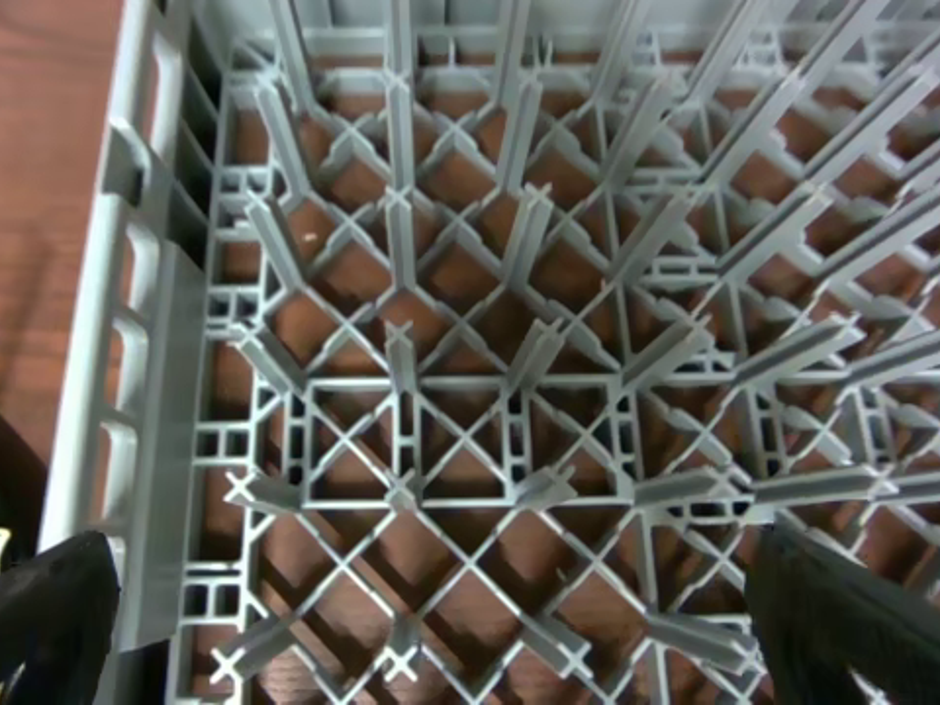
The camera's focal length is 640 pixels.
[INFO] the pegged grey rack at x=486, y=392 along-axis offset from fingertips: 0.19 m.
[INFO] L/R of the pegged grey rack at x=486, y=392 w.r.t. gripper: Right.
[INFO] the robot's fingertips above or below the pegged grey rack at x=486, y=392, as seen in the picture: Below.
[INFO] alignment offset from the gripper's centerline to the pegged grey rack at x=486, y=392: Right 0.03 m, down 0.07 m.
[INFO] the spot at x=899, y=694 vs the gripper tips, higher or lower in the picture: Lower.
